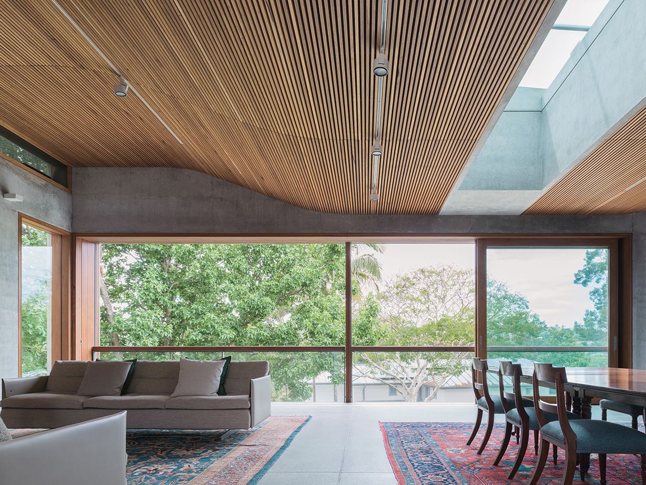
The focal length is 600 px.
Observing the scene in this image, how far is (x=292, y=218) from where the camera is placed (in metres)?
8.73

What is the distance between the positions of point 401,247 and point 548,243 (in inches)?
117

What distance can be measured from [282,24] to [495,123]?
2.16 metres

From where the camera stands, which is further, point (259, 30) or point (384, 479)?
point (384, 479)

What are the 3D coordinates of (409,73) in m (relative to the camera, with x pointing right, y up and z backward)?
(0.59, 1.15, -4.06)

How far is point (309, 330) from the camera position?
12254 mm

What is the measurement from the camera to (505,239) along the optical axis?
8652mm

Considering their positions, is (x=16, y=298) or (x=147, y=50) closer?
(x=147, y=50)

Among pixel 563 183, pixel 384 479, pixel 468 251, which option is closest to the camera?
pixel 384 479

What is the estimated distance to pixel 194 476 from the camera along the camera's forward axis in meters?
4.52

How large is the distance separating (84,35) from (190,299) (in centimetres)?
893

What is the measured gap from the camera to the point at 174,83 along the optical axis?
15.5ft

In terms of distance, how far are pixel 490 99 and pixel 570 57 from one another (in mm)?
1771

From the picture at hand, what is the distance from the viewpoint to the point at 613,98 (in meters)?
4.61

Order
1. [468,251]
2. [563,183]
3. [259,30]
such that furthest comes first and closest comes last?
[468,251], [563,183], [259,30]

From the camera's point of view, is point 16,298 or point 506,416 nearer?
point 506,416

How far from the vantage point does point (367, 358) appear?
8845 mm

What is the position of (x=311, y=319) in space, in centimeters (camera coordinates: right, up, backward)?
(-23, -157, -1222)

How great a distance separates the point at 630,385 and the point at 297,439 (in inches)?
128

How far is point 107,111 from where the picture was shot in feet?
20.6

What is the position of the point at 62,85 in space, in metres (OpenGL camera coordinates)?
(-2.37, 1.43, -5.50)

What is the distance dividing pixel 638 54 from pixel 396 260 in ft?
24.2

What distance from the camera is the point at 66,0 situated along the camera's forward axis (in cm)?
367
